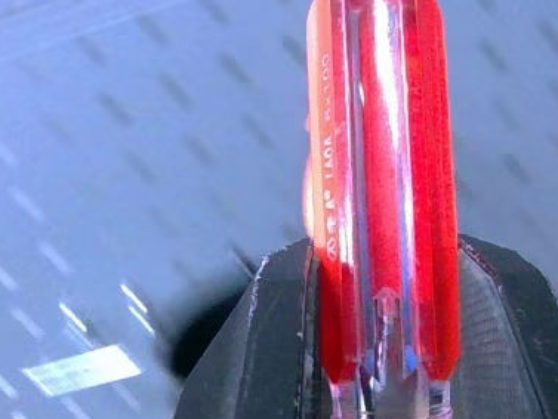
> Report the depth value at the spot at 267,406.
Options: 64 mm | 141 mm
64 mm
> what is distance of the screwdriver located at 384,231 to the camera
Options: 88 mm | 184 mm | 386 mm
88 mm
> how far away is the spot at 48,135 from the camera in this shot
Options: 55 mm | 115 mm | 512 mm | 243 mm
243 mm
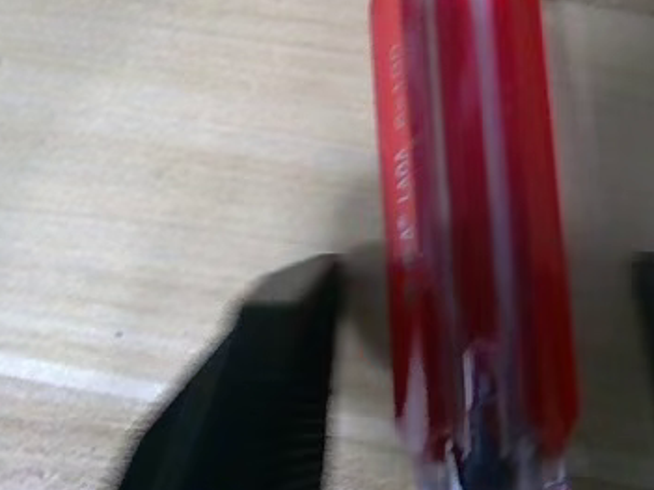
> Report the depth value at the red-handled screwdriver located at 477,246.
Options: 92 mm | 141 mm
92 mm
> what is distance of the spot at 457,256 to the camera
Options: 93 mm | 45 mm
93 mm
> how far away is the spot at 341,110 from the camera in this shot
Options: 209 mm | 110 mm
110 mm
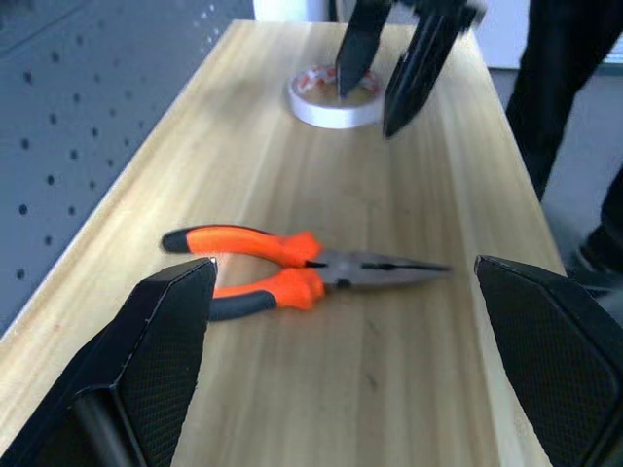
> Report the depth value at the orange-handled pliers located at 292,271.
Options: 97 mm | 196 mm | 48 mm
196 mm
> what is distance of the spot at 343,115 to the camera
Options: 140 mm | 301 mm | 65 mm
301 mm
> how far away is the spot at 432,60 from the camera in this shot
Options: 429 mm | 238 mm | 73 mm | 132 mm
238 mm
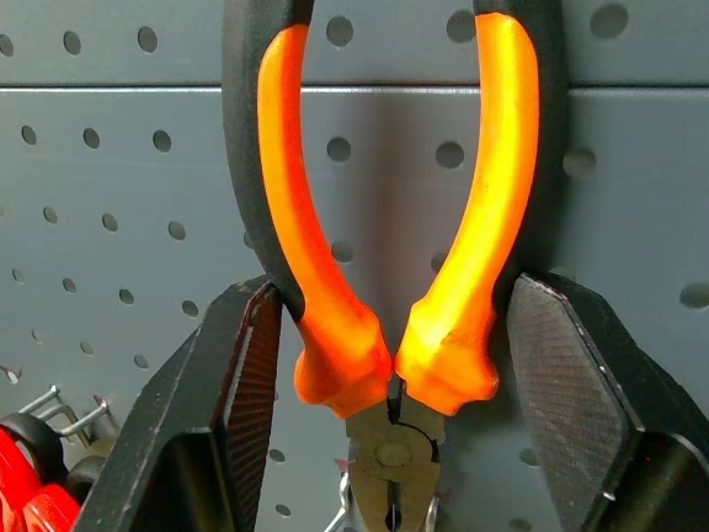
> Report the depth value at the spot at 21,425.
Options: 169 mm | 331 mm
169 mm
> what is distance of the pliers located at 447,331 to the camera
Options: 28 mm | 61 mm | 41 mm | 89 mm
89 mm
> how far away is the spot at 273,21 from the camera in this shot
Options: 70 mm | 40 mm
70 mm
